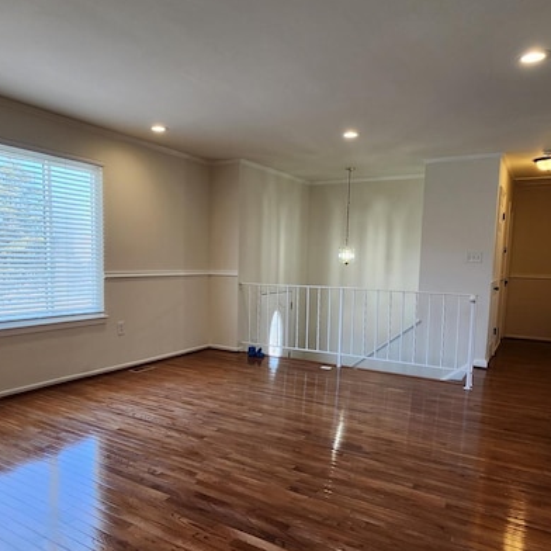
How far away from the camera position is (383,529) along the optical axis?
2.07 m

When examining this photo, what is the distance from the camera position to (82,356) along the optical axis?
171 inches

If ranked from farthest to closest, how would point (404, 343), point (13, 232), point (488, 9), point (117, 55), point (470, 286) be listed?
point (404, 343)
point (470, 286)
point (13, 232)
point (117, 55)
point (488, 9)

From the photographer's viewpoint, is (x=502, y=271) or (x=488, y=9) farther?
(x=502, y=271)

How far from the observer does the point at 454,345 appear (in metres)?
5.64

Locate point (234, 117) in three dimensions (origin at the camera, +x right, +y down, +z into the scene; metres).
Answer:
(-0.39, -1.39, 4.18)

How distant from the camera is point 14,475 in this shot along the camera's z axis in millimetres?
2391

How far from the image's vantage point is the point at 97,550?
179 centimetres

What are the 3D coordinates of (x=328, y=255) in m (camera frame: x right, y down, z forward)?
(0.86, -0.32, 7.92)

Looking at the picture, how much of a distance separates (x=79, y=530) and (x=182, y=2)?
2539 millimetres

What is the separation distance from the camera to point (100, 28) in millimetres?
2540

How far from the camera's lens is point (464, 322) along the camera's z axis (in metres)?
5.56

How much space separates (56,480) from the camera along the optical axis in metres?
2.36

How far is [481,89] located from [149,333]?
3903 millimetres

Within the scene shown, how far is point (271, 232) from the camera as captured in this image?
6777 millimetres

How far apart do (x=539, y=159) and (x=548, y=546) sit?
4.71 metres

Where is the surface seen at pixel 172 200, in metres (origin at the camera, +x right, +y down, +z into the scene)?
(-1.24, -0.87, 5.42)

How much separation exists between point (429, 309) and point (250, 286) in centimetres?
225

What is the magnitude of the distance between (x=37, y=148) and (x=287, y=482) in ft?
11.1

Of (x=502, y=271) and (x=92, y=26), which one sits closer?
(x=92, y=26)

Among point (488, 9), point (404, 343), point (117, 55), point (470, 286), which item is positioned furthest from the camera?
point (404, 343)

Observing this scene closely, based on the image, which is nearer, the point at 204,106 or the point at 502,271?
the point at 204,106

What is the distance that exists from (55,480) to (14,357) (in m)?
1.76
